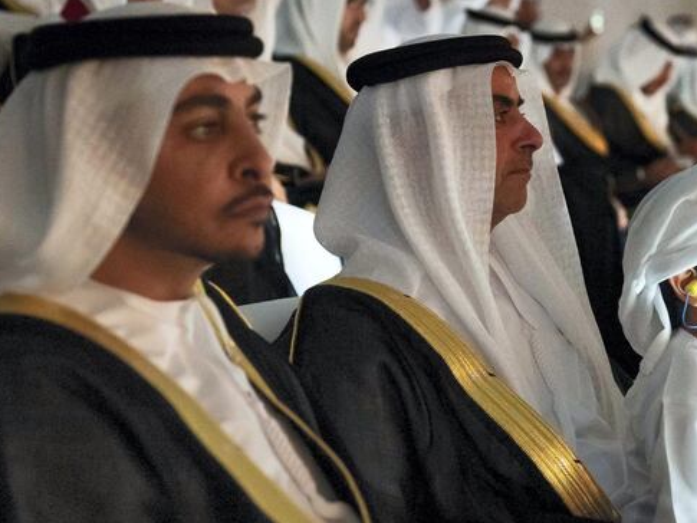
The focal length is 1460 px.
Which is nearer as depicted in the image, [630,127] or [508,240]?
[508,240]

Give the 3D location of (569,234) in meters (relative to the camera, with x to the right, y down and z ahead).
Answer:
(0.39, -0.05, 2.56)

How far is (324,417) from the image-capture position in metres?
1.79

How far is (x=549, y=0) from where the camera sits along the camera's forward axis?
1079cm

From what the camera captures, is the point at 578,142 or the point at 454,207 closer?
the point at 454,207

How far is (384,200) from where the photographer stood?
232cm

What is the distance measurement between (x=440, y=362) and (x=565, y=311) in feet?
1.30

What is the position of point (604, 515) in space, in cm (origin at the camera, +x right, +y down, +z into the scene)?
(38, 38, 218)

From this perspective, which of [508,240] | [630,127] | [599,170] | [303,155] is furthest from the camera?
[630,127]

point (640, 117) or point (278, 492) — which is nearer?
point (278, 492)

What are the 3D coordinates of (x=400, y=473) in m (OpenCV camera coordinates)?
(0.07, 0.30, 2.06)

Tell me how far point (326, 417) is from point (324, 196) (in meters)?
0.64

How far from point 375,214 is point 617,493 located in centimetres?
58

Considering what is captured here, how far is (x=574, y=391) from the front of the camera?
2.40 meters

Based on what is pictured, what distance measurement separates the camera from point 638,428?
84.6 inches

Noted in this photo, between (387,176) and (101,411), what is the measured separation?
0.90m

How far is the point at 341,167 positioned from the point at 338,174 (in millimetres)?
14

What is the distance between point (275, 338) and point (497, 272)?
1.27 feet

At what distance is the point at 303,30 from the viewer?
6.17 m

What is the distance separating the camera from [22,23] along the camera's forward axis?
4006 millimetres

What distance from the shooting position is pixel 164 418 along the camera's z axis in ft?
4.97

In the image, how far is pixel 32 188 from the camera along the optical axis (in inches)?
60.1

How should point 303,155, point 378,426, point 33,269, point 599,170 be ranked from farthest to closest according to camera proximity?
point 599,170
point 303,155
point 378,426
point 33,269
